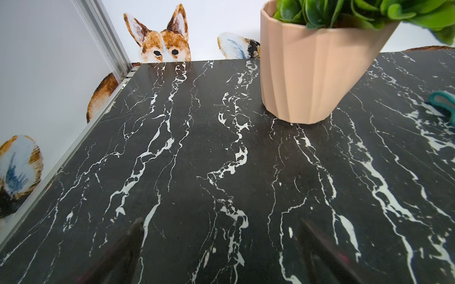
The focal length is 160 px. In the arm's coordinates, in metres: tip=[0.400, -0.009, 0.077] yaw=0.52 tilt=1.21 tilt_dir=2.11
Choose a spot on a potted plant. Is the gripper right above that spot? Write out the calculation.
Potted plant: pixel (324, 38)
Where the gripper would land: (227, 251)
Gap right in the picture ≈ 0.091 m
Gap up in the picture ≈ 0.124 m
Picture right, in the arm's axes = (cos(yaw), sin(yaw)) = (cos(0.52), sin(0.52)) = (0.868, 0.497)
Picture up, in the arm's axes = (-sin(yaw), cos(yaw)) = (-0.497, 0.868)
Move = gap right · picture right + gap up · picture up = 0.091 · (0.868, 0.497) + 0.124 · (-0.497, 0.868) = (0.017, 0.153) m
New position = tip + move = (0.400, -0.009) + (0.017, 0.153) = (0.417, 0.144) m
Distance to move = √(0.017² + 0.153²) = 0.154 m
Lined up (within 0.02 m)? 0.154 ≥ 0.02, so no
